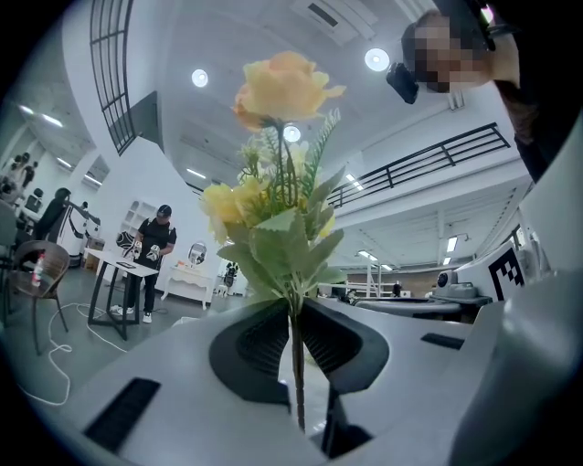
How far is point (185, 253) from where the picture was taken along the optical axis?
2781mm

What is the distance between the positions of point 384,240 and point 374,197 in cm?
181.9

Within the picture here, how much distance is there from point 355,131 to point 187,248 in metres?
5.705

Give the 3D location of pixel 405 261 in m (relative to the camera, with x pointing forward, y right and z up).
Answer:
(4.850, 4.861, -1.245)

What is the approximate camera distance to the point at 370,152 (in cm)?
368.6

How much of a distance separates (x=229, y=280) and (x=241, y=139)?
5.567 metres

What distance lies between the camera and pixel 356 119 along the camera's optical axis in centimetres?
311.9

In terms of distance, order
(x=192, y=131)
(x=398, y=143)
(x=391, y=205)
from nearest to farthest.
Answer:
1. (x=391, y=205)
2. (x=398, y=143)
3. (x=192, y=131)

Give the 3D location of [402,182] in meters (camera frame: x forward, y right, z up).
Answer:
(2.190, 2.187, 1.001)

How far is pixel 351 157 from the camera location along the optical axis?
168.25 inches

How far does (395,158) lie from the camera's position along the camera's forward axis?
3.274 m

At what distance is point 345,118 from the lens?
3211 millimetres

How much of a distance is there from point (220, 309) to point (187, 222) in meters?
2.274

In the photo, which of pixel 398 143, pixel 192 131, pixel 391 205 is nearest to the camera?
pixel 391 205

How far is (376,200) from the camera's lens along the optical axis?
88.96 inches

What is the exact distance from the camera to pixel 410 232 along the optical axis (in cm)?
282.7

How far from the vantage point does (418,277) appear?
15.756ft

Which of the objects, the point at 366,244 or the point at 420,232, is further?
the point at 366,244

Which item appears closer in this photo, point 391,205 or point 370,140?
point 391,205

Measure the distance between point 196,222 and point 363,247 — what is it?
4.749 metres

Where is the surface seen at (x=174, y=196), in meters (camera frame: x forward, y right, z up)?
(2.695, -2.834, 0.867)

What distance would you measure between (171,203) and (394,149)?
20.380 feet

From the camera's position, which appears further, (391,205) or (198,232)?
(198,232)
